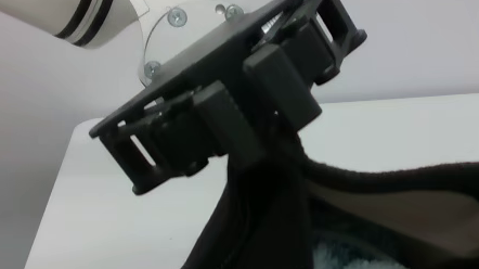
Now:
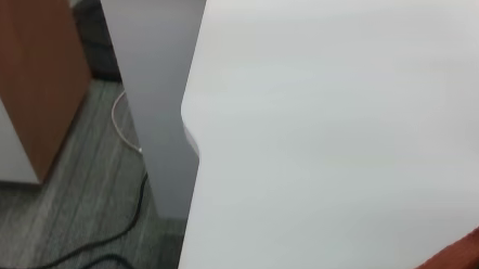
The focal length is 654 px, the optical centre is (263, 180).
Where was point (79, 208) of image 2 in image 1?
out of view
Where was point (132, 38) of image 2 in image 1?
out of view
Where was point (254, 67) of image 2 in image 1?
out of view
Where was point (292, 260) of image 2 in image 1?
out of view
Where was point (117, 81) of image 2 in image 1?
out of view
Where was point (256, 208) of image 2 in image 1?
out of view
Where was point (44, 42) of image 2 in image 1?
out of view
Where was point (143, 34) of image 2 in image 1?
out of view
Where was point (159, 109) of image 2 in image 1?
out of view
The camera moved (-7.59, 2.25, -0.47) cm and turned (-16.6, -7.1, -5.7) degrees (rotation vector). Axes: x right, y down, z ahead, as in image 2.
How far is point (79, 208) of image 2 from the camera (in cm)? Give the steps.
Same point in image 1: out of view, so can't triangulate
Depth ≈ 152.8 cm
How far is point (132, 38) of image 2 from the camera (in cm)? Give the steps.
Same point in image 1: out of view, so can't triangulate
Depth ≈ 100.7 cm
